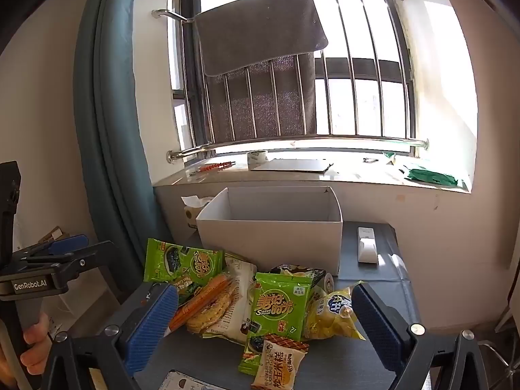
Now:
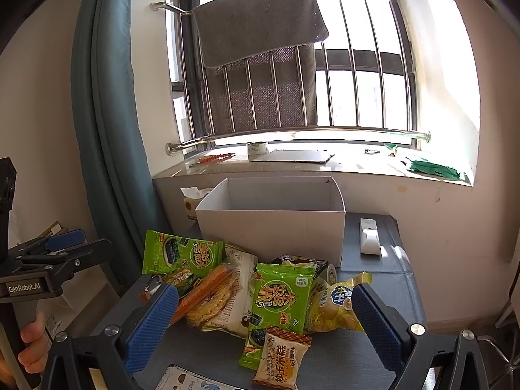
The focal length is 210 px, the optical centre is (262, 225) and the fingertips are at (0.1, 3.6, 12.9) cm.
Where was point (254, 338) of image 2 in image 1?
[252, 344]
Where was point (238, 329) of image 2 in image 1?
[237, 336]
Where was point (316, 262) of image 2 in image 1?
[313, 271]
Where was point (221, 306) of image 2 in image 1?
[220, 314]
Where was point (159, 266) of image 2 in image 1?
[160, 274]
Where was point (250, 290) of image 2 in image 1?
[249, 299]
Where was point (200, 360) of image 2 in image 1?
[200, 365]
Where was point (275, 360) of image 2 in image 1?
[273, 366]
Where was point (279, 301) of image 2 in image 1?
[277, 309]
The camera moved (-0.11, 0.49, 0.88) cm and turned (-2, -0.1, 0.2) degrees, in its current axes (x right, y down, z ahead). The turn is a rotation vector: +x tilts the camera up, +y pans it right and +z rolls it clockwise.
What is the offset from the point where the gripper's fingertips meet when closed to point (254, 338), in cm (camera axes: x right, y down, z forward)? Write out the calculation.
Same point in image 1: (252, 344)
Lens distortion: too large to triangulate
Depth by eye ≈ 24.3 cm
Right of the camera ≈ -1.1 cm
Down from the camera ≈ 14.5 cm
Offset = (right, down, depth) − fingertips = (-1.1, 14.5, 24.3) − (0.1, 3.6, 12.9) = (-1.2, 10.9, 11.4) cm
If I closed now, would that point be between the fingertips? no
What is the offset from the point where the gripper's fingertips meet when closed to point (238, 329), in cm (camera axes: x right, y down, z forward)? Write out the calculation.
Same point in image 1: (237, 336)
Lens distortion: too large to triangulate
Depth by eye ≈ 26.0 cm
Right of the camera ≈ -3.3 cm
Down from the camera ≈ 14.1 cm
Offset = (right, down, depth) − fingertips = (-3.3, 14.1, 26.0) − (0.1, 3.6, 12.9) = (-3.4, 10.5, 13.1) cm
If I closed now, would that point be between the fingertips? no
